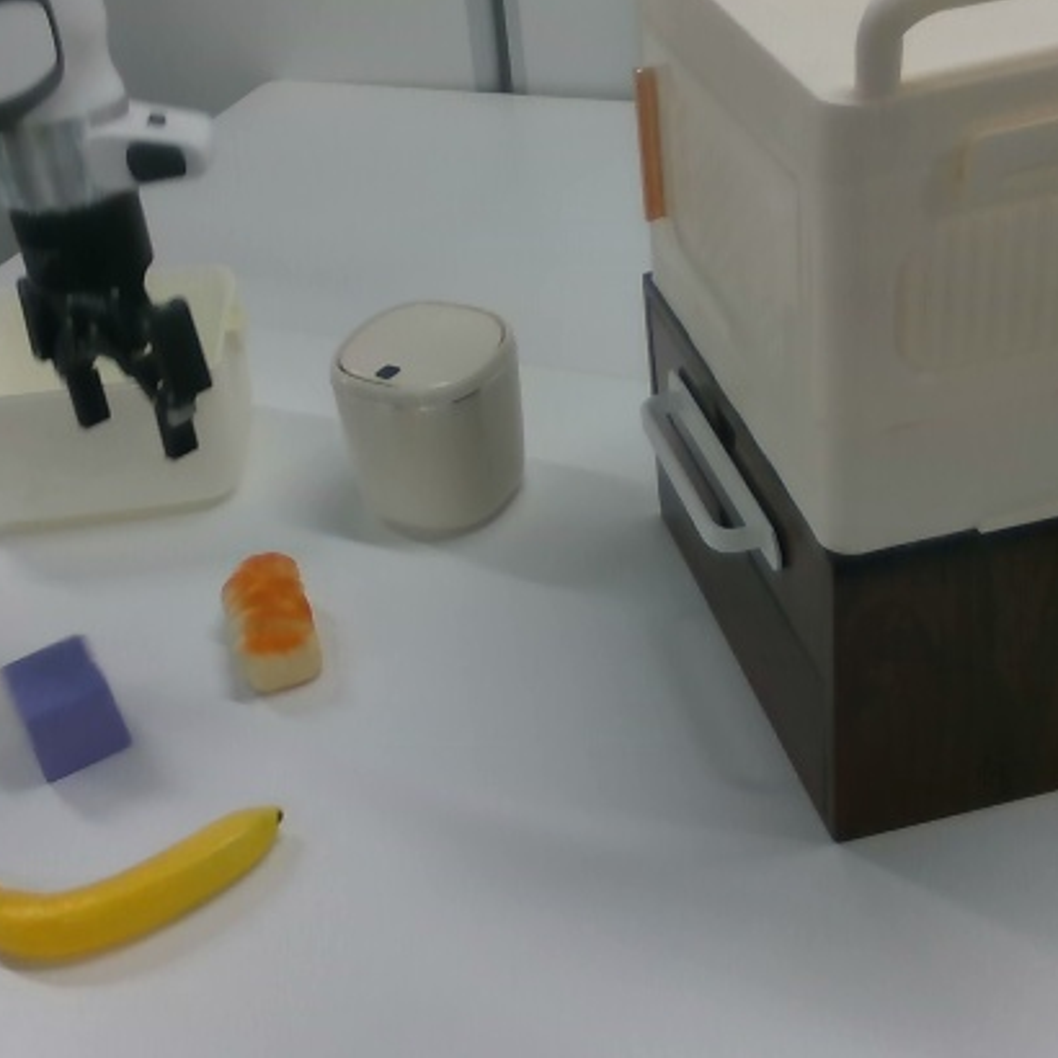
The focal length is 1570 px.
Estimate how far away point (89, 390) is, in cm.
101.1
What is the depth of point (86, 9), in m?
0.854
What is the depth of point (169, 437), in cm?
94.9
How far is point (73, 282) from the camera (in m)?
0.905
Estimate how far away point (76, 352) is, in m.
0.981
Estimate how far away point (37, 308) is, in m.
0.983
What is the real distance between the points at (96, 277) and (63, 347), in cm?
8.3
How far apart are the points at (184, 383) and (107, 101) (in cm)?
16.7
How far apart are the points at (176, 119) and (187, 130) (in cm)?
1.8
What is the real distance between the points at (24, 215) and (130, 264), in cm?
6.8
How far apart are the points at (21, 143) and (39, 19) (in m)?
0.080
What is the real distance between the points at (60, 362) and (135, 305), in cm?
9.5
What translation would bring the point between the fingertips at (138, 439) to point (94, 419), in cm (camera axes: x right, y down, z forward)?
-3.4, -1.3, 2.5
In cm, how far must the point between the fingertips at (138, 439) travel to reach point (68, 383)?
5.9
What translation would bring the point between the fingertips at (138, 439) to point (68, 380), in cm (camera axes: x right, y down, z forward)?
-4.6, -3.8, 0.9
